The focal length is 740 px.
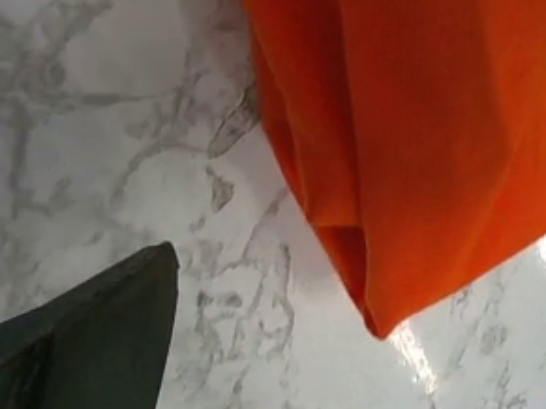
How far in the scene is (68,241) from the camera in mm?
166

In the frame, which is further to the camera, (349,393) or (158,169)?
(349,393)

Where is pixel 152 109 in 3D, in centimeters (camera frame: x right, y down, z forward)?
(-2.5, -2.1, 16.2)

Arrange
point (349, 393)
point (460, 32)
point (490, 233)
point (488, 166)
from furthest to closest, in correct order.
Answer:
1. point (349, 393)
2. point (490, 233)
3. point (488, 166)
4. point (460, 32)

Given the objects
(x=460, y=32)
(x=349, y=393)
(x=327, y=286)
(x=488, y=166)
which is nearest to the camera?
(x=460, y=32)

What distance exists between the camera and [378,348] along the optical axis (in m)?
0.227

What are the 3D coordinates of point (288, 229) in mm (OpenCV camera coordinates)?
(4, 6, 192)

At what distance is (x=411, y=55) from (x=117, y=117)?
0.064 m

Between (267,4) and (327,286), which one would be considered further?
(327,286)

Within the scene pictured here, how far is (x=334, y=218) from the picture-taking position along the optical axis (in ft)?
0.525

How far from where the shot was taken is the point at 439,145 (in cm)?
14.8

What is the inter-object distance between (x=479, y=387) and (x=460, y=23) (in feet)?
0.553

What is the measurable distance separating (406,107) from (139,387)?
70mm

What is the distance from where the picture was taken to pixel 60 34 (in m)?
0.147

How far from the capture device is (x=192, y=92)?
0.165m

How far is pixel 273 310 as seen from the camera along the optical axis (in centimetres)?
20.0

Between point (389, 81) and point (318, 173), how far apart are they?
0.091 ft

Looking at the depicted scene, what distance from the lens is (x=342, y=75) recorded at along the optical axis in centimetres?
14.6

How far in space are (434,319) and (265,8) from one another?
129 mm

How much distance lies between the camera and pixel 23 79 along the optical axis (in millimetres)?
148

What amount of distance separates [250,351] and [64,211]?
6.7cm

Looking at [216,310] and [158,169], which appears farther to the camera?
[216,310]

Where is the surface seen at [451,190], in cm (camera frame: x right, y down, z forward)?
(3.9, -0.3, 15.7)
